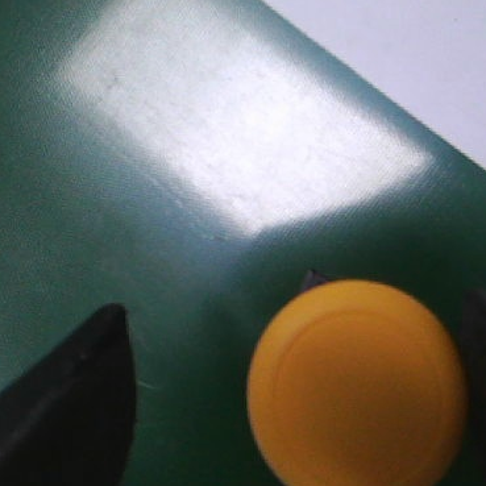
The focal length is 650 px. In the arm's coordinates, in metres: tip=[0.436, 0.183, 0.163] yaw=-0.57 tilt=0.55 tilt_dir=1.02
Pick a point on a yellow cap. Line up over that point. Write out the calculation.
Yellow cap: pixel (357, 389)
Going straight down, the gripper lands at: (306, 349)
Gap right in the image ~ 0.009 m
Gap up in the image ~ -0.006 m
Image right, in the arm's axes = (cos(yaw), sin(yaw)) = (cos(-0.57), sin(-0.57)) = (0.842, -0.540)
Image up, in the arm's axes = (-sin(yaw), cos(yaw)) = (0.540, 0.842)
Move = gap right * image right + gap up * image up = 0.009 * (0.842, -0.540) + (-0.006) * (0.540, 0.842) = (0.004, -0.010) m
Goal = tip + move = (0.436, 0.183) + (0.004, -0.010) = (0.440, 0.173) m
Distance to move = sqrt(0.004**2 + (-0.010)**2) = 0.011 m
Lined up to begin with (within 0.02 m)? 0.011 < 0.02, so yes
